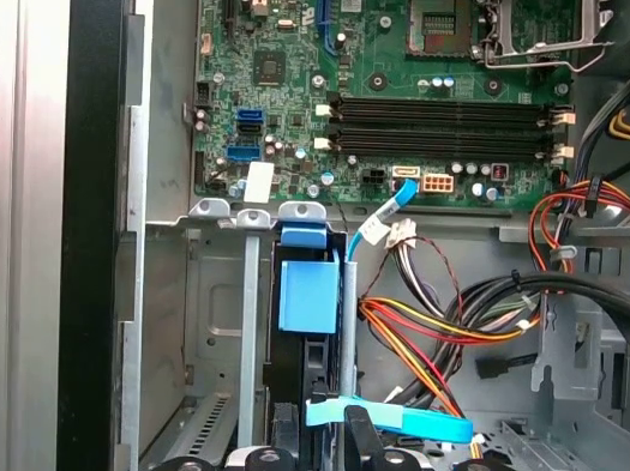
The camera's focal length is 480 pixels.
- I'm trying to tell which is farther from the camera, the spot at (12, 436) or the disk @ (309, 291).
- the spot at (12, 436)
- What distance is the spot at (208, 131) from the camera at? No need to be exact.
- 31 centimetres
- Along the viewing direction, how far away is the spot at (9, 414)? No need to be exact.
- 33 centimetres
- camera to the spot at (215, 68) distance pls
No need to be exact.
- 31 centimetres
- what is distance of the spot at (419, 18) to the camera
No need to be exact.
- 31 centimetres
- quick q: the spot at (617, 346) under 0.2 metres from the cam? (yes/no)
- no
